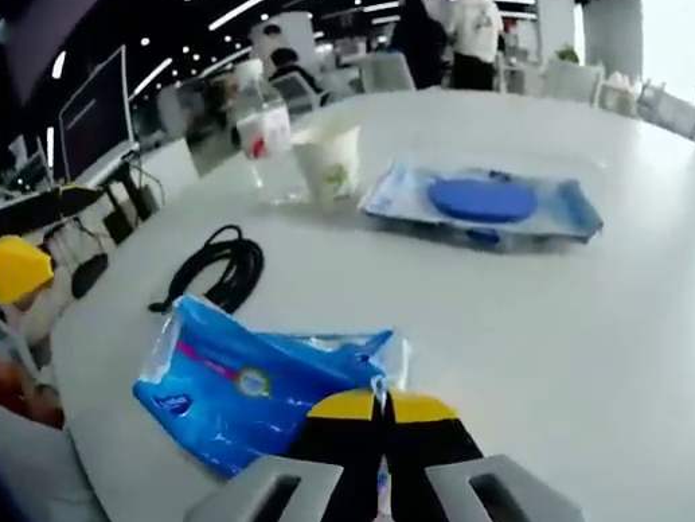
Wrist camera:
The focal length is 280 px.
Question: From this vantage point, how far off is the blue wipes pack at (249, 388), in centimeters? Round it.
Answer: 12 centimeters.

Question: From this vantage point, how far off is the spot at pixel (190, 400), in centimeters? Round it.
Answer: 11 centimeters.

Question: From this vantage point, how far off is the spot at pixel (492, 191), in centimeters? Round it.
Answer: 24 centimeters.

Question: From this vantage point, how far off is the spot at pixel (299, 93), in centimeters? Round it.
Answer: 239 centimeters.

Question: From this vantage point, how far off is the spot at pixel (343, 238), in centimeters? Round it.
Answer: 25 centimeters.

